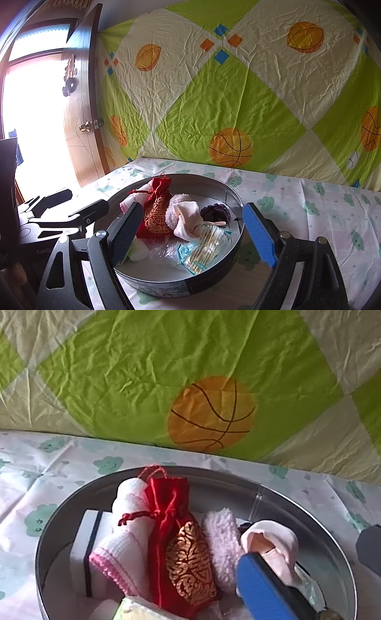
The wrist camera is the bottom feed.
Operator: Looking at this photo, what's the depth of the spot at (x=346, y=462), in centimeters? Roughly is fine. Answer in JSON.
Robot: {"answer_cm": 58}
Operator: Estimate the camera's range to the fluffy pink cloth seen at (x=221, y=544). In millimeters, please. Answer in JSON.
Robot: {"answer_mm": 229}
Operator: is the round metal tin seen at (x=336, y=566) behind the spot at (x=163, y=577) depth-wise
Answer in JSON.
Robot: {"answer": true}
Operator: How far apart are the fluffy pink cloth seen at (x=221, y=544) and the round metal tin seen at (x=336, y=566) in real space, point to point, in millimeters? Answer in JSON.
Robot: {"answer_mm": 119}
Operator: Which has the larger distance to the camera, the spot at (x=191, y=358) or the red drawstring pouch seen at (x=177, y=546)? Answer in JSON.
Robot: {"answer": "spot at (x=191, y=358)"}
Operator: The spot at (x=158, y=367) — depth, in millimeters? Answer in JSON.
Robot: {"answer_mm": 450}
